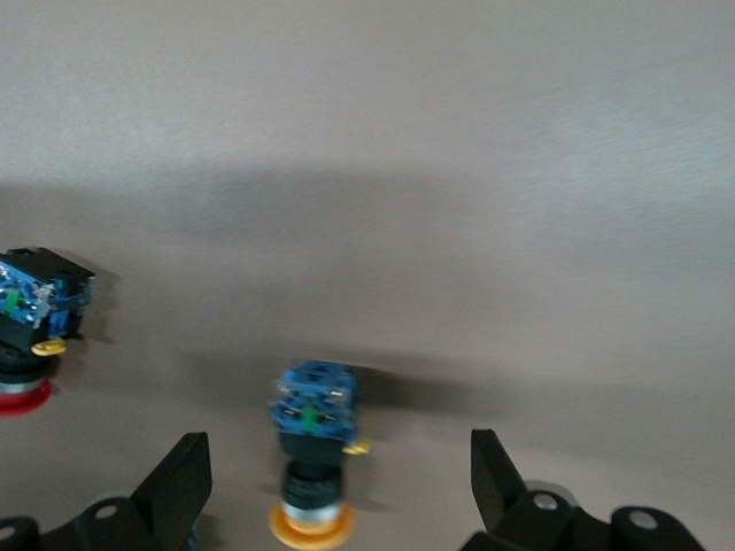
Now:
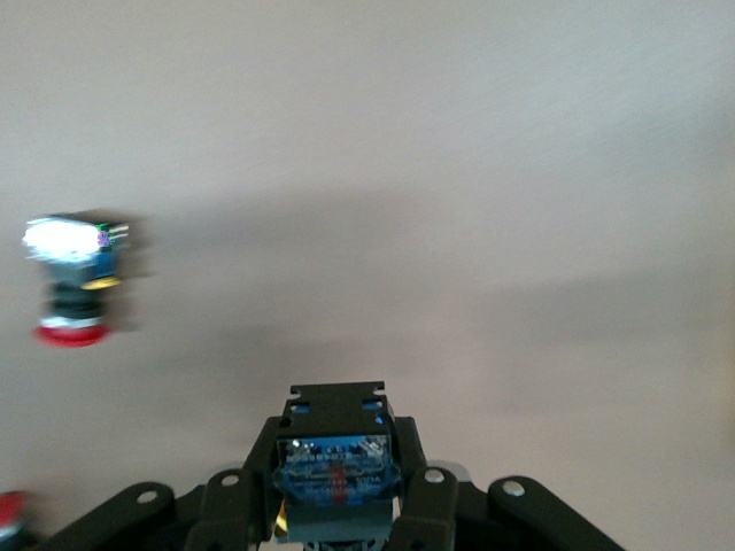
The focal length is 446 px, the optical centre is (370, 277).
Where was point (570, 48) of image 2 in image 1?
[701, 222]
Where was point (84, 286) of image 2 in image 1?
[35, 350]
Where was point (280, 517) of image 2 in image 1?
moved
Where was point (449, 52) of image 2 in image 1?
[545, 186]
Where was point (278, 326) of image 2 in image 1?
[253, 442]
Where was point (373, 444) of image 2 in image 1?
moved
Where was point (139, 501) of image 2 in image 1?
on the gripper
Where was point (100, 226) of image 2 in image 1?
[70, 280]
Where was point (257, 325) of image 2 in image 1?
[229, 434]
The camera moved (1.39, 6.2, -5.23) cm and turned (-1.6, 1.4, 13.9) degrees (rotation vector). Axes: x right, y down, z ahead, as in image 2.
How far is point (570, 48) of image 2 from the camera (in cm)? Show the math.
Match in image 1: (701, 222)
Lens distortion: small
With the camera's turn undone = (701, 222) rotated by (1.6, -1.4, -13.9) degrees = (663, 135)
Parallax in x = 663 - 570 = 93 px
Pixels from centre = 663 - 370 = 293 px
Depth = (focal length * move right - pixels from centre * move ahead) / parallax = (446 * 1.39 - 293 * (-5.23)) / 93 = (619.94 - (-1532.39)) / 93 = 2152.33 / 93 = 23.1 cm
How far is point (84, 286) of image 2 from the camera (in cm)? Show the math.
Match in image 1: (35, 350)
Lens distortion: small
With the camera's turn undone = (35, 350) rotated by (1.6, -1.4, -13.9) degrees = (46, 419)
Parallax in y = 419 - 286 = 133 px
Pixels from centre = 419 - 277 = 142 px
Depth = (focal length * move down - pixels from centre * move ahead) / parallax = (446 * 6.2 - 142 * (-5.23)) / 133 = (2765.2 - (-742.66)) / 133 = 3507.86 / 133 = 26.4 cm
